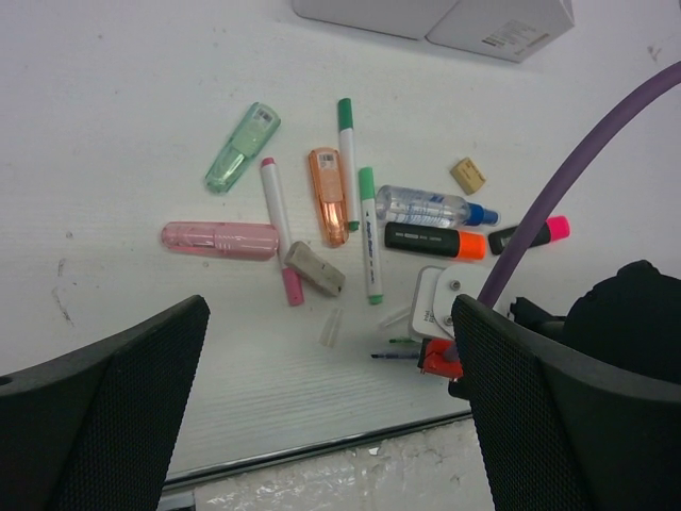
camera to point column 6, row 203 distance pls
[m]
0.272 m.
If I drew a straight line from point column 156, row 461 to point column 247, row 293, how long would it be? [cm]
21.7 cm.
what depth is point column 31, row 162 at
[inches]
11.1 in.
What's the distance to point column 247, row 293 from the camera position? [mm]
326 mm.
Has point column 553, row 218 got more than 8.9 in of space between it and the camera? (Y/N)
Y.
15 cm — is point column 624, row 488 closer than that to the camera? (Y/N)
Y.
